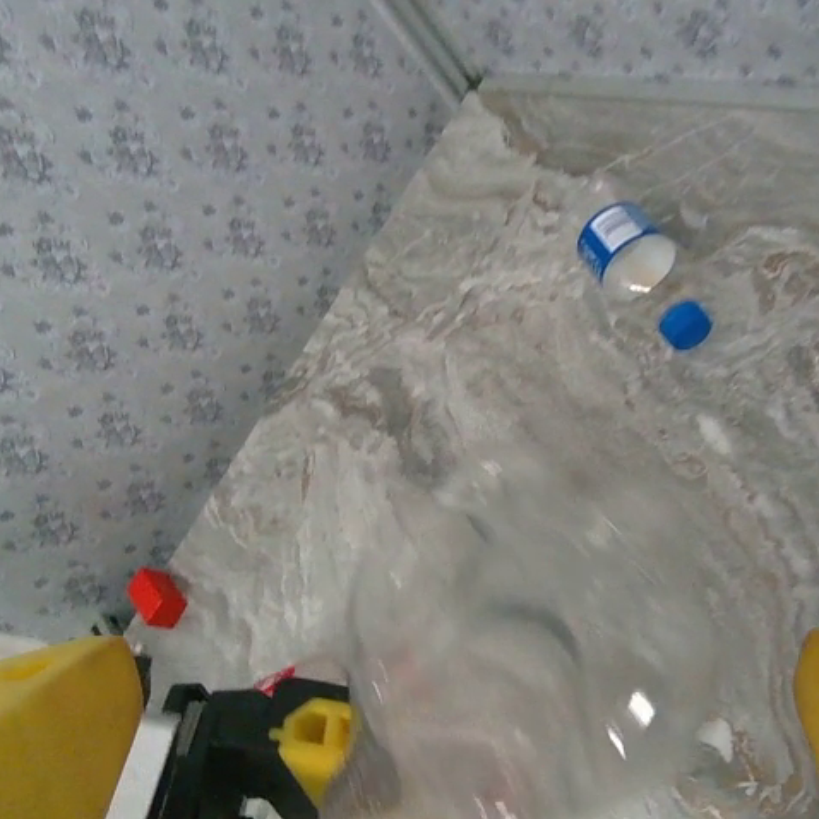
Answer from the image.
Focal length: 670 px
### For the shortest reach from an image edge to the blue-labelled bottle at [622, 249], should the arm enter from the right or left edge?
Right.

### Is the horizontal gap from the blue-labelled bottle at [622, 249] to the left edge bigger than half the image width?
Yes.

